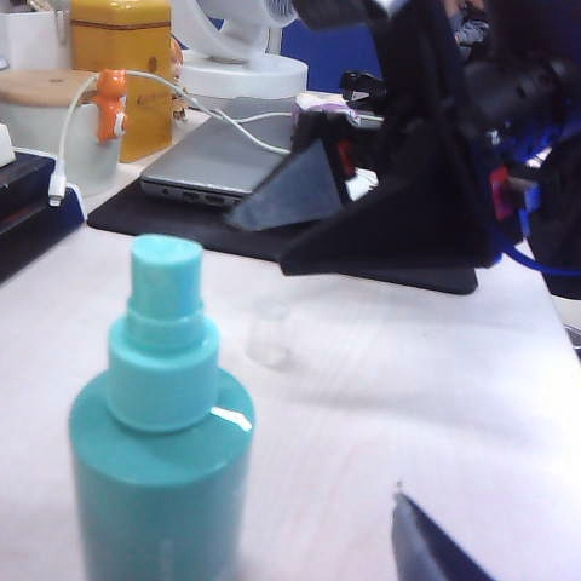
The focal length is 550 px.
Question: Which way should the sprayer slide to get closer to the centre of the photo, right or left?
Answer: Right.

Question: If the robot was trying to centre the sprayer, did its aim overshoot to the left?
Answer: No.

Question: Is the sign of range_to(the sprayer) minus range_to(the lid) negative or positive?
Answer: Negative.

Question: When rendering a z-buffer whose values increase with distance from the camera, which has the smaller value, the lid or the sprayer?
Answer: The sprayer.

